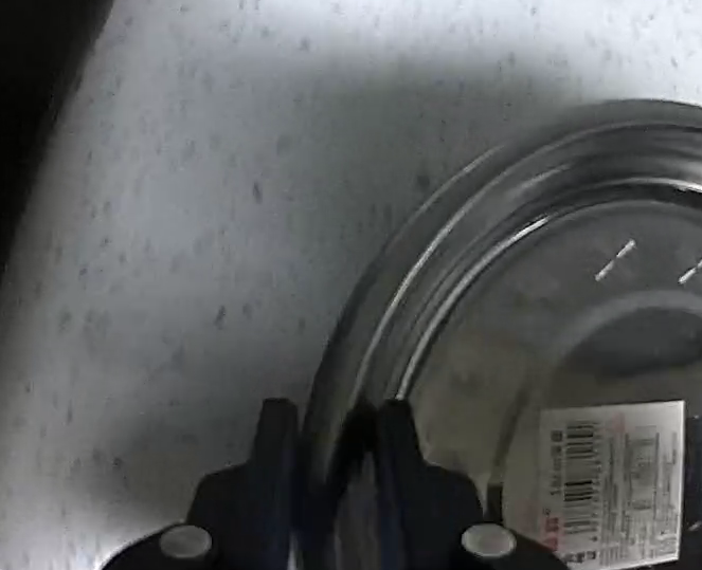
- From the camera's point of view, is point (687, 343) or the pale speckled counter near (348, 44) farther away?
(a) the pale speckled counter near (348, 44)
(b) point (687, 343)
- a
